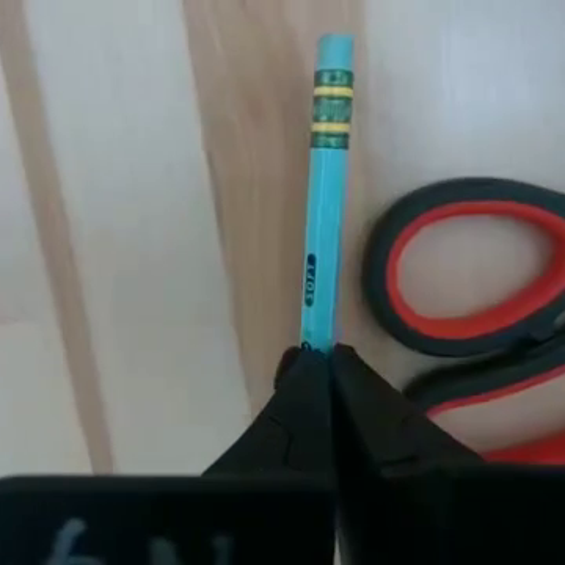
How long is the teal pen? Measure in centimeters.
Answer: 6.1cm
